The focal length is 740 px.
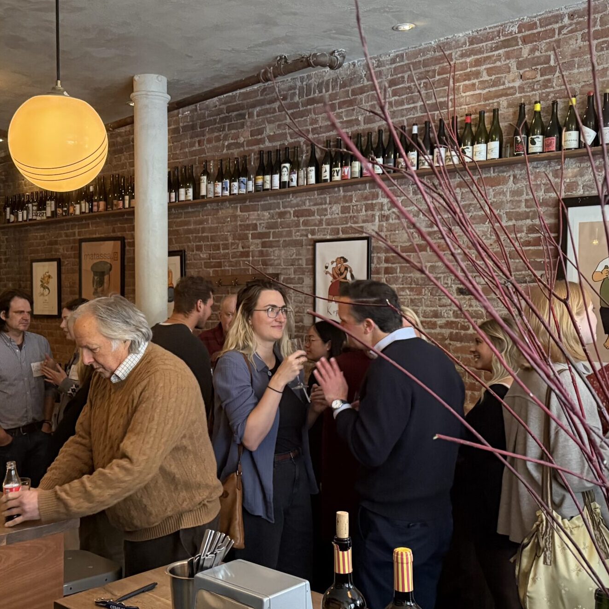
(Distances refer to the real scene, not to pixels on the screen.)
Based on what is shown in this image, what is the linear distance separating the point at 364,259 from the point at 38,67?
2.73 m

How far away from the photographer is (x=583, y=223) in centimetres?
402

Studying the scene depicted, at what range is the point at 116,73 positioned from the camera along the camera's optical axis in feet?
17.9

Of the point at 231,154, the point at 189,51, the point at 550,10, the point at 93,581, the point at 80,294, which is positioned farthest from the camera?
the point at 80,294

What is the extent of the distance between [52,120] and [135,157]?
261 centimetres

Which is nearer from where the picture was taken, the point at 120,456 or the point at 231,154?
the point at 120,456

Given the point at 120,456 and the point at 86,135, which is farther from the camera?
the point at 86,135

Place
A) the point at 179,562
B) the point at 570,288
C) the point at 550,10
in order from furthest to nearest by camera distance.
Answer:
the point at 550,10
the point at 570,288
the point at 179,562

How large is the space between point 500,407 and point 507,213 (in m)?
1.90

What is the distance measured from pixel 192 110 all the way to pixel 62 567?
4.39 meters

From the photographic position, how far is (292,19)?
436 cm

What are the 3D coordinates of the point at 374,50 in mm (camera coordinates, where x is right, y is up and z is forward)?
(449, 1635, 4816)

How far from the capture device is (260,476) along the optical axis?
282 cm

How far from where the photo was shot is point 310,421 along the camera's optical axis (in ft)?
10.7

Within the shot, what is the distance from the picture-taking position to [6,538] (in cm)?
249

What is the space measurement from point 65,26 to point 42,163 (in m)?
1.83

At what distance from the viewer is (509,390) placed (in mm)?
2403

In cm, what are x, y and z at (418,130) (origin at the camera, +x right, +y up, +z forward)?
(72, 110, 471)

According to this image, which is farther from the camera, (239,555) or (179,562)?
(239,555)

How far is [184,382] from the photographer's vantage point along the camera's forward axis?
251 cm

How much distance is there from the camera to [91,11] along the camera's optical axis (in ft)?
14.1

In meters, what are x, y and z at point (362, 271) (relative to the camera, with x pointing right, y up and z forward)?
(0.39, 0.22, 5.03)

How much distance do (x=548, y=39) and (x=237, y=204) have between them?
2.65m
